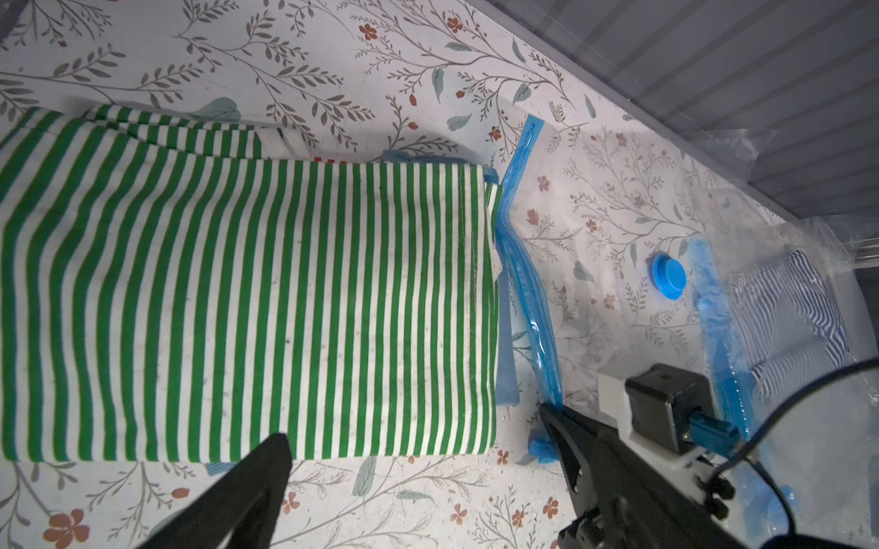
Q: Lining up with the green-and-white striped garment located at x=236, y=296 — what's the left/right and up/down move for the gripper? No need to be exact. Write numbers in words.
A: left: one hundred ten millimetres, up: two millimetres
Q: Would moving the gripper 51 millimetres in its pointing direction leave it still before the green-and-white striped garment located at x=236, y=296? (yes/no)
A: yes
